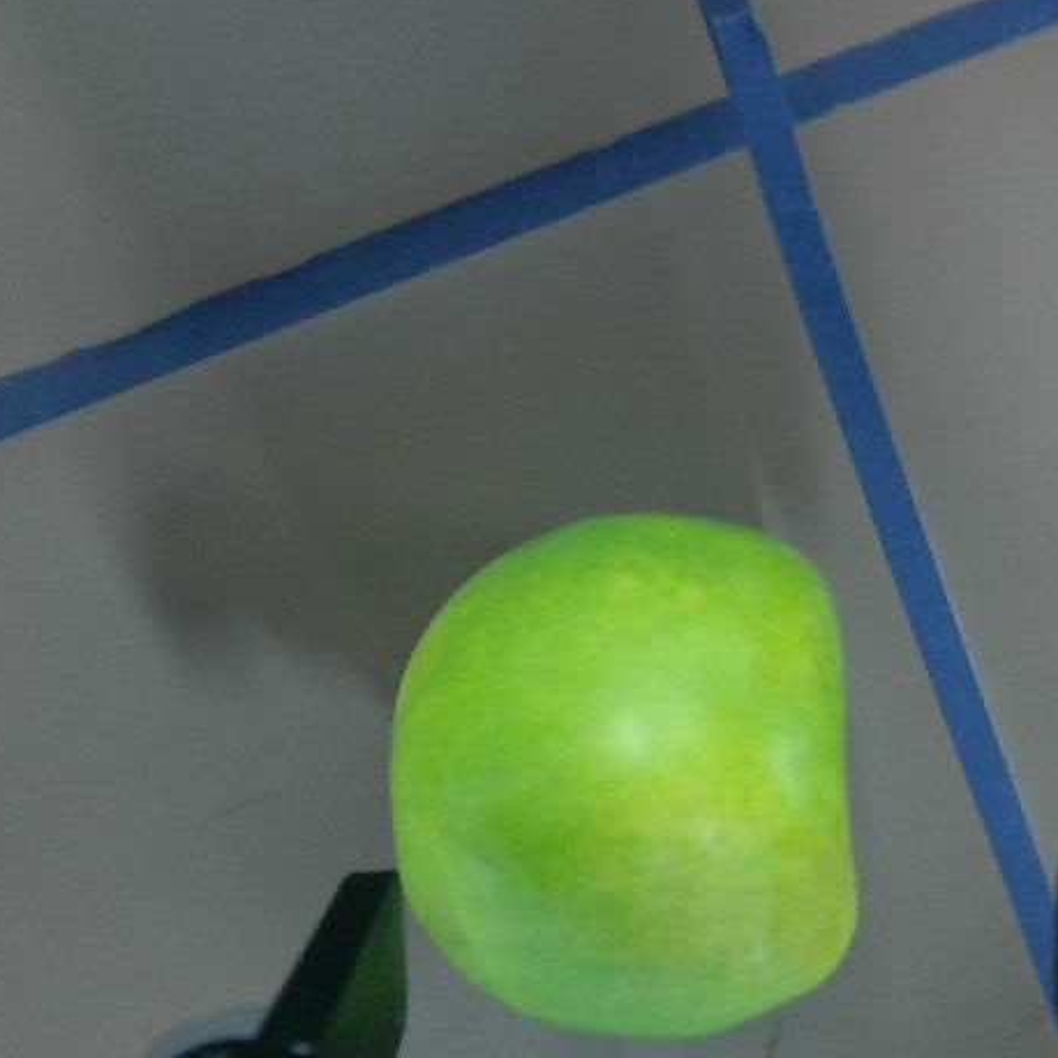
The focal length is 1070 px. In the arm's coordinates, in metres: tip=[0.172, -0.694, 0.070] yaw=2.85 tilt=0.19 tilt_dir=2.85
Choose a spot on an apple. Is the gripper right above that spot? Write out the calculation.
Apple: pixel (620, 781)
Where the gripper would land: (722, 891)
Offset right in the image ≈ -0.017 m
Offset up in the image ≈ 0.022 m
Image right, in the arm's axes = (cos(yaw), sin(yaw)) = (cos(2.85), sin(2.85)) = (-0.958, 0.287)
Image up, in the arm's axes = (-sin(yaw), cos(yaw)) = (-0.287, -0.958)
Move = offset right × image right + offset up × image up = -0.017 × (-0.958, 0.287) + 0.022 × (-0.287, -0.958) = (0.010, -0.026) m
Target = tip + move = (0.172, -0.694) + (0.010, -0.026) = (0.182, -0.720) m
Length of the move = √(0.010² + (-0.026)²) = 0.028 m
Lined up (within 0.02 m)? 0.028 ≥ 0.02, so no
